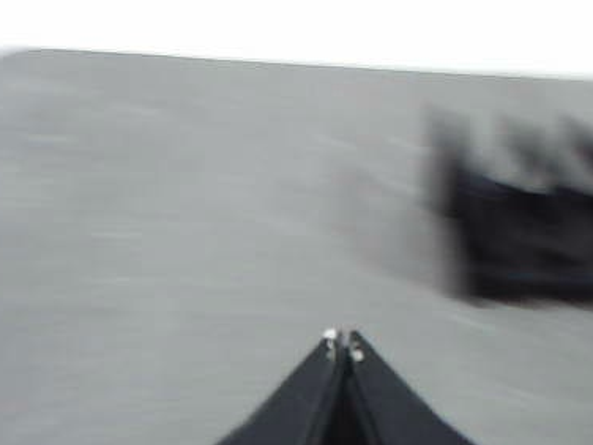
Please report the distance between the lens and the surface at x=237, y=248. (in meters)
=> 0.480
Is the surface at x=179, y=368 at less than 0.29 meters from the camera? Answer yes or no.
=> No.
